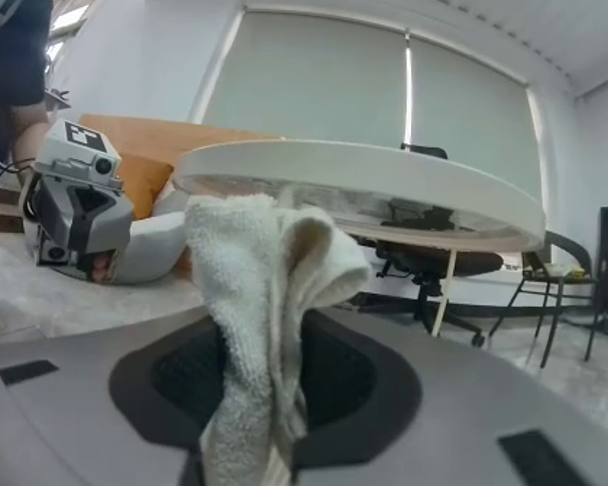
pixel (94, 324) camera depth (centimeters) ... 45.5
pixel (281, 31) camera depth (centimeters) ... 153.3
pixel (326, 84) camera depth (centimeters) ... 162.0
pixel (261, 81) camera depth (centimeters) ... 157.0
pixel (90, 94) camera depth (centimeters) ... 123.4
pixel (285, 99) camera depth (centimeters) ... 160.4
